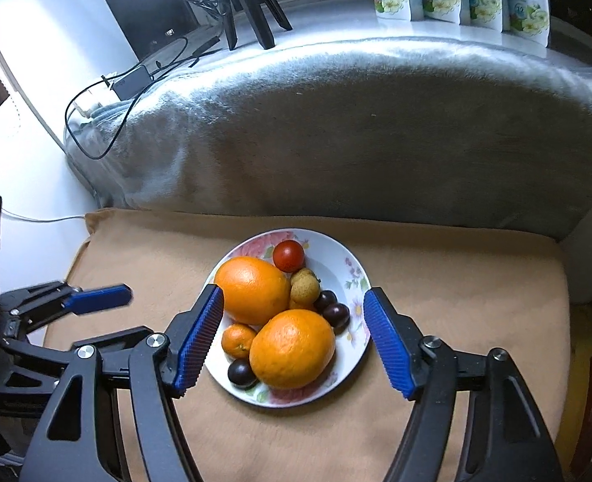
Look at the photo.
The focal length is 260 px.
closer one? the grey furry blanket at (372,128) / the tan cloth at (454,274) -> The grey furry blanket is the nearer one.
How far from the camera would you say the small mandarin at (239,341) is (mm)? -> 217 millimeters, roughly.
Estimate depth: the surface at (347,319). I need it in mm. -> Its depth is about 212 millimeters.
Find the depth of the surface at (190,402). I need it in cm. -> 22.6 centimeters, roughly.
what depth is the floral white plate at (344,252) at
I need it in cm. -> The camera is 24.3 centimeters from the floral white plate at (344,252).
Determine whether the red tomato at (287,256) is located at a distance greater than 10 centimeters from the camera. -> yes
